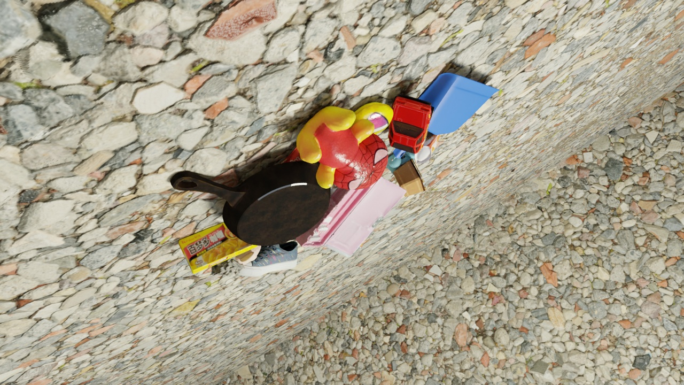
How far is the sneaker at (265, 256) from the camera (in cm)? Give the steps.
Opposite edges: (241, 266), (297, 252)
Actual span parallel to the image plane: about 15.7 cm
Span in pixels = sqrt((297 - 241)^2 + (266 - 252)^2) = 58 px
Focal length: about 490 px
Depth = focal length * actual span / span in pixels = 490 * 15.7 / 58 = 132.6 cm
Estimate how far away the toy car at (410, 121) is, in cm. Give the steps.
Opposite edges: (414, 98), (403, 150)
Actual span parallel to the image plane: about 11.1 cm
Span in pixels = sqrt((414 - 403)^2 + (150 - 98)^2) = 53 px
Depth = focal length * actual span / span in pixels = 490 * 11.1 / 53 = 102.6 cm
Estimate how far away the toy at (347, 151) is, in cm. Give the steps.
Opposite edges: (289, 155), (387, 154)
Actual span parallel to the image plane: about 18.4 cm
Span in pixels = sqrt((387 - 289)^2 + (155 - 154)^2) = 98 px
Depth = focal length * actual span / span in pixels = 490 * 18.4 / 98 = 92.0 cm
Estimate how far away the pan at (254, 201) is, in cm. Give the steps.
Opposite edges: (170, 183), (316, 171)
Actual span parallel to the image plane: about 27.9 cm
Span in pixels = sqrt((316 - 170)^2 + (183 - 171)^2) = 146 px
Depth = focal length * actual span / span in pixels = 490 * 27.9 / 146 = 93.6 cm
